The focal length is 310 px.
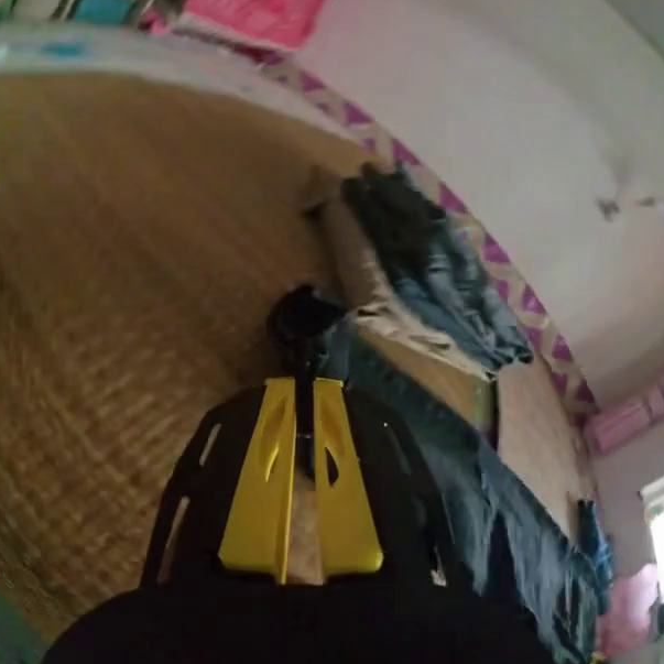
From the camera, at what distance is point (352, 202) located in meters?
0.428

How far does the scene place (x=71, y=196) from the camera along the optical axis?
19.8 cm

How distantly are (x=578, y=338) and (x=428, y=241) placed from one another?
1968 millimetres

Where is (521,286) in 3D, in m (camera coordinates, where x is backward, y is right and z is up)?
(-1.698, 1.137, 0.297)

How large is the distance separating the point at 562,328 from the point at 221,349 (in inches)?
83.44

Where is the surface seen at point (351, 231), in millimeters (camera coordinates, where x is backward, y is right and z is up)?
(-384, 26, 125)

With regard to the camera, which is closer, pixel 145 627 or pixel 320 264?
pixel 145 627

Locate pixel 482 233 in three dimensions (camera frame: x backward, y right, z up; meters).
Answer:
(-1.678, 0.874, 0.584)

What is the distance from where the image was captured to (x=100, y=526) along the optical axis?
0.097m

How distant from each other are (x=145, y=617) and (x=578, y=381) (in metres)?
2.405

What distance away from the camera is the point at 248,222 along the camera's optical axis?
1.106ft

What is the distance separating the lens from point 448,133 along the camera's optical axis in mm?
1532

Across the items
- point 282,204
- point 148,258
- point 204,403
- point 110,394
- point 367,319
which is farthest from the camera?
point 282,204

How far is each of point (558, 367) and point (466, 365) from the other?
180.6 centimetres

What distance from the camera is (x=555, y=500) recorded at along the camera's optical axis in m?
0.572

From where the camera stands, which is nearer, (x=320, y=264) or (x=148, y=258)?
(x=148, y=258)

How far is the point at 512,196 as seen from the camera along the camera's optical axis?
1.533 meters

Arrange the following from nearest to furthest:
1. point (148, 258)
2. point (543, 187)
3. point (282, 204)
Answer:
point (148, 258)
point (282, 204)
point (543, 187)

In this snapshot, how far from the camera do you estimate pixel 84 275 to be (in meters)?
0.169

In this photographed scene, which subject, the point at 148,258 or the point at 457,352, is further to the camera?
the point at 457,352

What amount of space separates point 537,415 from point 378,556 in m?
1.014

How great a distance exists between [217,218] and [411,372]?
0.279 metres

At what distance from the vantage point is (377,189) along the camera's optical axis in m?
0.427
